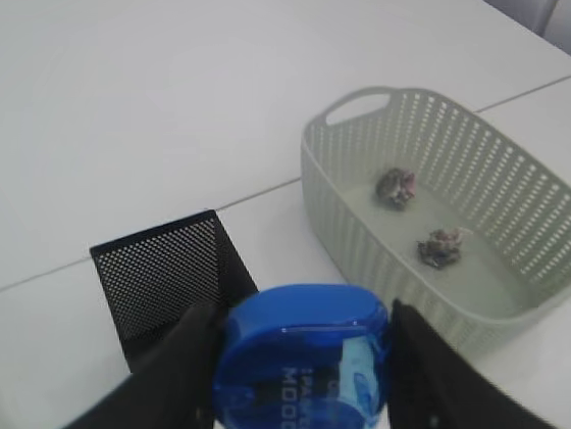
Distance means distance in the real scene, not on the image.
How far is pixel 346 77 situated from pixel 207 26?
0.648ft

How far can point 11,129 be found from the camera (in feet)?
1.608

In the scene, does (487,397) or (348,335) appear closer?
(487,397)

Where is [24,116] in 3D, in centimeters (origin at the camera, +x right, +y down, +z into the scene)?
(-25.7, -9.6, 50.4)

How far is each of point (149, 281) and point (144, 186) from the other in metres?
0.163

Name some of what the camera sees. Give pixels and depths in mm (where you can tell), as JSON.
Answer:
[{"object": "mesh pen holder", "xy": [160, 273]}, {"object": "blue pencil sharpener", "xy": [299, 365], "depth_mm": 103}, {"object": "basket", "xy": [539, 237], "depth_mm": 385}]

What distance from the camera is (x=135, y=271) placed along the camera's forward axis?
0.981 ft

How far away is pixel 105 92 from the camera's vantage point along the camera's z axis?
0.540 m

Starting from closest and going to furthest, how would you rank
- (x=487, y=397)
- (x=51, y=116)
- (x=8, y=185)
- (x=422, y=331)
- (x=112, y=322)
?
(x=487, y=397) → (x=422, y=331) → (x=112, y=322) → (x=8, y=185) → (x=51, y=116)

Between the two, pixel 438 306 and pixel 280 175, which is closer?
pixel 438 306

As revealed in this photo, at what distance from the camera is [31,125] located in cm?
49.7

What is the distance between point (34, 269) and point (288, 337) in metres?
0.346

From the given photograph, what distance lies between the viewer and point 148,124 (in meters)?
0.511

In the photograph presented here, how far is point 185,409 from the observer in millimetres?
83

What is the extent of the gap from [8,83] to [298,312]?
0.547 m

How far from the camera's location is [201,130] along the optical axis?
20.13 inches

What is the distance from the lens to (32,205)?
43.0 cm

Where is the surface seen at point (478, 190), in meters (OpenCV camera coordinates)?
(0.166, -0.021, 0.430)
